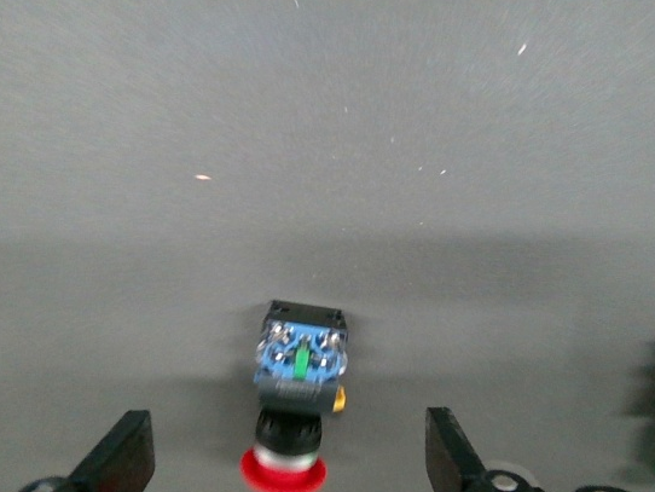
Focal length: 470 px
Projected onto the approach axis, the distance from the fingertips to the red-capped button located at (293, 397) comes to 1.0 in.
